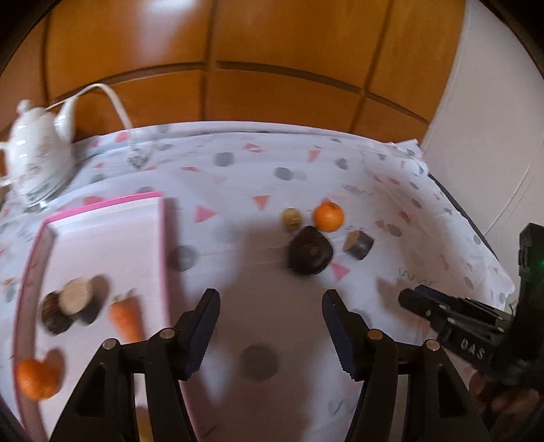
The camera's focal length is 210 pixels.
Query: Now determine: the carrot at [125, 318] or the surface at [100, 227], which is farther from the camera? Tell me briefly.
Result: I think the surface at [100, 227].
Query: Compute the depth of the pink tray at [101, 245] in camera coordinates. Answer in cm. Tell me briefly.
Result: 17.9 cm.
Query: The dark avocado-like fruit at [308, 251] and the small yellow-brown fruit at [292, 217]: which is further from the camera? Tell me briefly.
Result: The more distant is the small yellow-brown fruit.
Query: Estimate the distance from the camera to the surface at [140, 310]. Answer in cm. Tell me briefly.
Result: Around 14.8 cm.
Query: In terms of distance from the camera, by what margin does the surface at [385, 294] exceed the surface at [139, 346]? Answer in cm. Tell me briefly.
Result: Depth difference is 14.4 cm.
